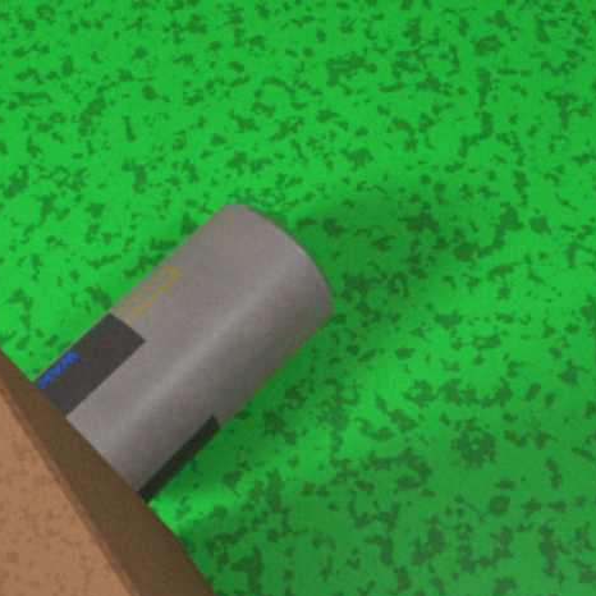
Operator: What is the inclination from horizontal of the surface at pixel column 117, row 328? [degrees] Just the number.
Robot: 29
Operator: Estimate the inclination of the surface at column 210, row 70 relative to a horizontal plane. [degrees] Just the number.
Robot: 0
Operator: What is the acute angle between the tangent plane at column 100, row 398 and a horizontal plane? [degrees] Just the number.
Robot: 3
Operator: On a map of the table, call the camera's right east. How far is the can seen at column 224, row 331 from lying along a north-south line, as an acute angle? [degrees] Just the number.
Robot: 37
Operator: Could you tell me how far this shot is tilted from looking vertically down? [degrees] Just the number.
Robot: 24
